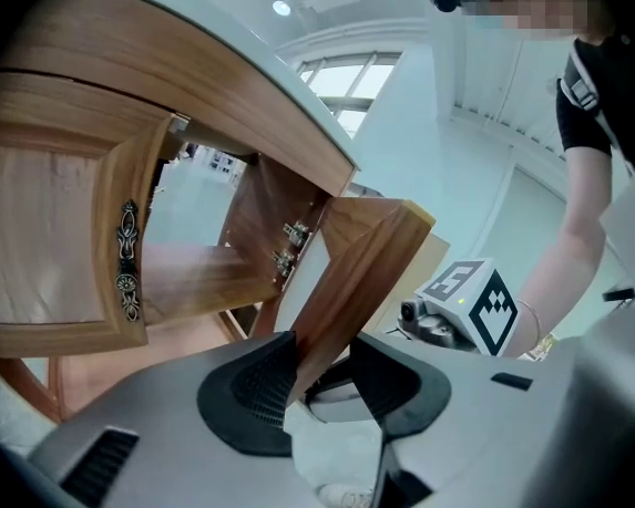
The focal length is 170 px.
the depth at the spot at 293,121?
=> Roughly 163 mm.
From the camera's point of view, which is nearer: the spot at 235,103 or the bare wooden shelf at pixel 194,275?
=> The spot at 235,103.
what is distance of the spot at 294,164 to the camera
=> Roughly 203 mm.
What's the 3D distance the spot at 390,147 to the spot at 294,164?
=> Roughly 2662 mm.
The spot at 390,147 and the spot at 336,142: which of them is farther from the lens?
=> The spot at 390,147.
In three-dimensional space, how far apart are the spot at 235,103 and the bare wooden shelf at pixel 194,275?
=> Roughly 314 mm.
